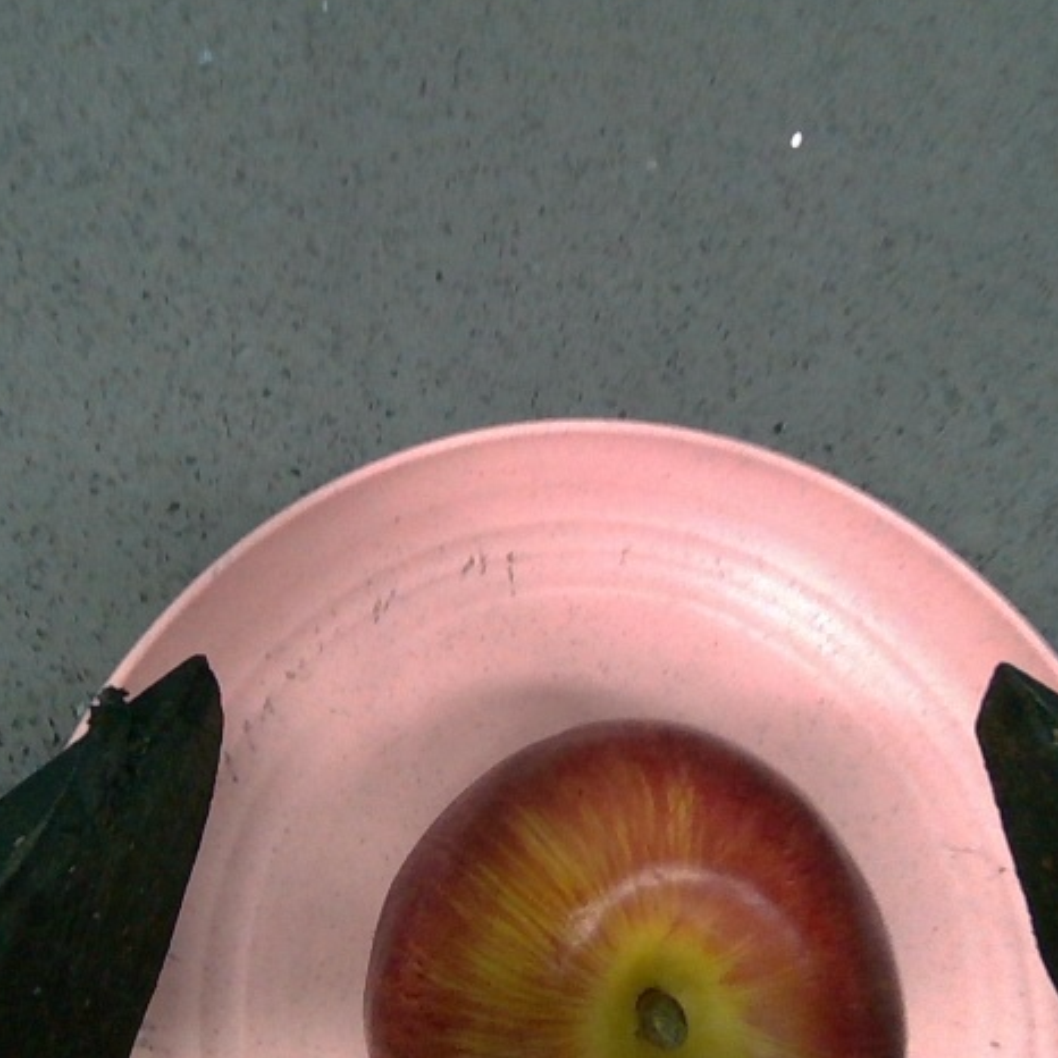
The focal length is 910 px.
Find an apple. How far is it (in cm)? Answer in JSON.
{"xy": [632, 916], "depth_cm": 11.6}
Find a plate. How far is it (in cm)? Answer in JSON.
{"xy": [555, 550], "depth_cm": 20.6}
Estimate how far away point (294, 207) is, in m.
0.255
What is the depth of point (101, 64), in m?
0.268
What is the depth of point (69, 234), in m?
0.241
